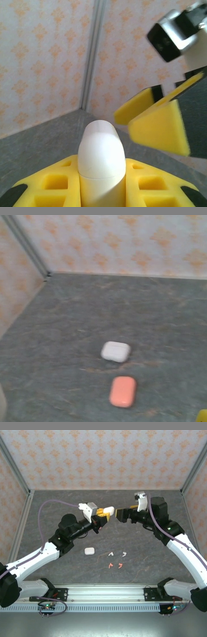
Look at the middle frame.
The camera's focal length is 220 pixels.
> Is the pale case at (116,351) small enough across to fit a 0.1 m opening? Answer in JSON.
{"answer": true}
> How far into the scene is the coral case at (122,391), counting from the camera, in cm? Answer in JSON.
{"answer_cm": 41.8}
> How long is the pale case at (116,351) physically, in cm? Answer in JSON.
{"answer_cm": 6.3}
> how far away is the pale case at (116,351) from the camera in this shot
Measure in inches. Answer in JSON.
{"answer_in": 18.9}
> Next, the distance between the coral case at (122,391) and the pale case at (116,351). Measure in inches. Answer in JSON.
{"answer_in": 3.7}
